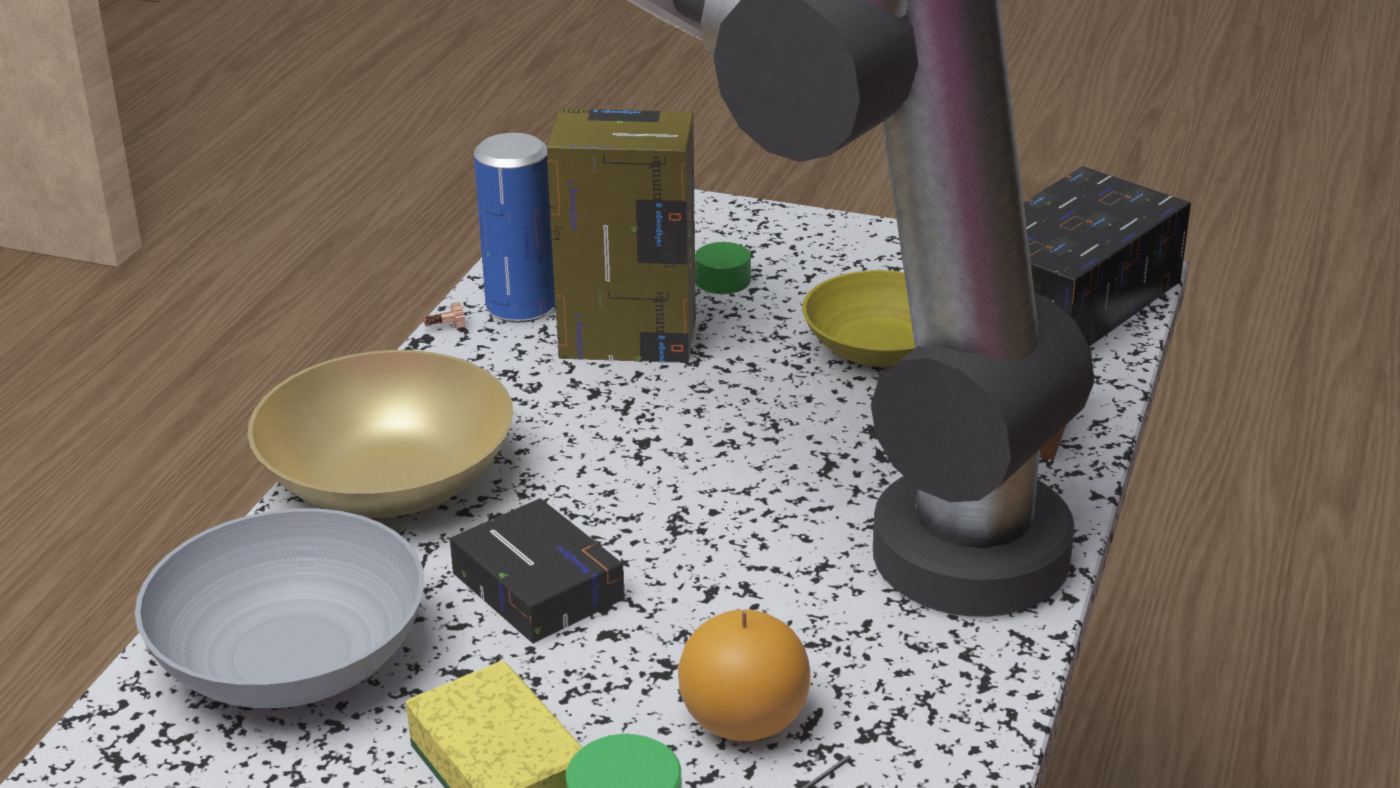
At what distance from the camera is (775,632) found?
3.587 feet

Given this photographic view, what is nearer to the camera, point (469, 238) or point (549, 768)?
point (549, 768)

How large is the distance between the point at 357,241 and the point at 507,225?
164.7 cm

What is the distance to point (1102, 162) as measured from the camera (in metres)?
3.261

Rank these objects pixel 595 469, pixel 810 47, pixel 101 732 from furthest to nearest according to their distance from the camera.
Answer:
pixel 595 469 > pixel 101 732 > pixel 810 47

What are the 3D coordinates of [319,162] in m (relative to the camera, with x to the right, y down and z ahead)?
(-0.620, -0.377, 3.289)

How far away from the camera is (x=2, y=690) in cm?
218.8

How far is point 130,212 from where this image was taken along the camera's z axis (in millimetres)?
2996

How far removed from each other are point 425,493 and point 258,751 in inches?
8.10

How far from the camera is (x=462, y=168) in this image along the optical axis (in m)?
3.265

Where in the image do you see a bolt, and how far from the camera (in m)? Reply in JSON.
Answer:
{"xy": [448, 317], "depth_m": 1.490}

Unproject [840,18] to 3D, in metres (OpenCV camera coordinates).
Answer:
(0.072, -0.191, 1.028)

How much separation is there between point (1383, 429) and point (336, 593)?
69.47 inches

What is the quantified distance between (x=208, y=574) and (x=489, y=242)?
1.226 feet

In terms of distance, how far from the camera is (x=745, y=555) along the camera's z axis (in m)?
1.259

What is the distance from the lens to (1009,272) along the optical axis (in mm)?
1125

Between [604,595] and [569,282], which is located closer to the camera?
[604,595]

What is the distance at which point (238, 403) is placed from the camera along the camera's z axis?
2.673m
